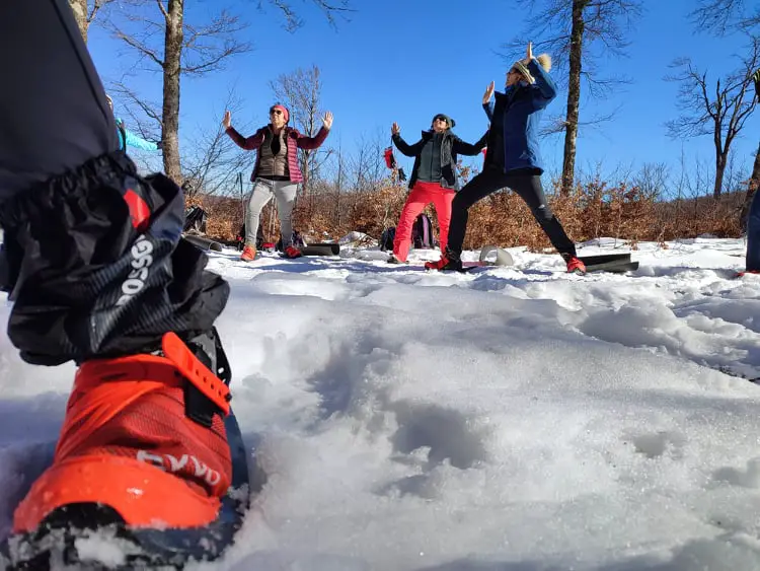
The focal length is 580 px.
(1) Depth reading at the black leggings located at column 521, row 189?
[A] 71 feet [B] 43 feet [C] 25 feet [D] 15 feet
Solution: D
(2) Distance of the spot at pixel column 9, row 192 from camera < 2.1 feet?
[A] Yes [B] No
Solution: B
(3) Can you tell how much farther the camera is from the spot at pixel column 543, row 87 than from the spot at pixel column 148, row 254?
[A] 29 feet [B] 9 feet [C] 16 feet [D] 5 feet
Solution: B
